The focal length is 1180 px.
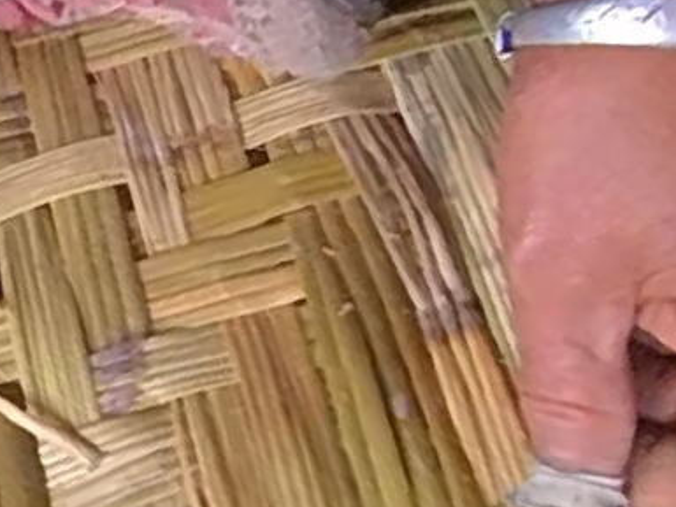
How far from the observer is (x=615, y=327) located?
24.8cm

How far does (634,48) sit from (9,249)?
0.562 ft

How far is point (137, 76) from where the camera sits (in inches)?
13.57

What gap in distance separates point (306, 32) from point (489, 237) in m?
0.076

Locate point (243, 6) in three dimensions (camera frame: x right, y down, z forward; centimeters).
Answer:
(-2.3, -6.0, 28.3)

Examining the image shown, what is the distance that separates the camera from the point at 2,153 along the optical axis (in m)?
0.330

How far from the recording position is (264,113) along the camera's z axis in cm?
33.7

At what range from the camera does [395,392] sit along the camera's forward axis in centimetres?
29.5

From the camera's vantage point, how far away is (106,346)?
0.298m

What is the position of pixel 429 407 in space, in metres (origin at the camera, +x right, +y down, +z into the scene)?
(0.022, 0.038, 0.293)

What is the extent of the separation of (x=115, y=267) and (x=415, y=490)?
0.320ft

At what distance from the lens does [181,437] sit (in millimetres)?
284

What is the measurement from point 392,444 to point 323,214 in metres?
0.067

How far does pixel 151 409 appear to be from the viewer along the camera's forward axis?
288 millimetres

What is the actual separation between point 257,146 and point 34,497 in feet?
0.376

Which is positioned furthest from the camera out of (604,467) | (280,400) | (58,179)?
(58,179)

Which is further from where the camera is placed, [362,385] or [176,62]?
[176,62]

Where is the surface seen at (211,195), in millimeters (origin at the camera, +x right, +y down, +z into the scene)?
(-35, -16, 322)

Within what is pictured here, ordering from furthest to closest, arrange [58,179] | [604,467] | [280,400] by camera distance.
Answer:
[58,179], [280,400], [604,467]

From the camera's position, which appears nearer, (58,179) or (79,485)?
(79,485)

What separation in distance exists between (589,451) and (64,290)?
13.9 centimetres

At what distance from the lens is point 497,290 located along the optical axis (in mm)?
312
